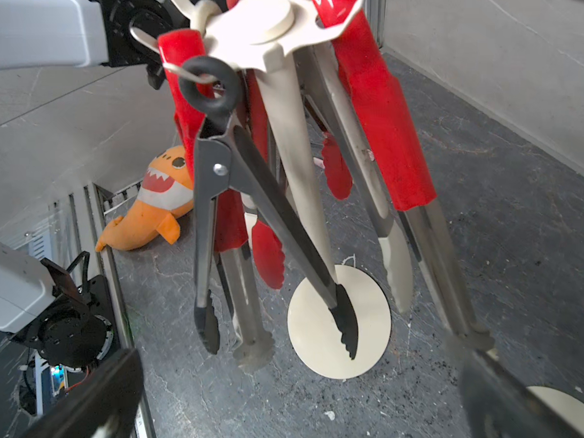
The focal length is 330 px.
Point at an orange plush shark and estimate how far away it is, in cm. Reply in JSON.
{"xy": [164, 195], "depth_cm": 52.5}
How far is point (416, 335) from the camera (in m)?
0.423
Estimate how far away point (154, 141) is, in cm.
69.0
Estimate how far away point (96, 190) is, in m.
0.659
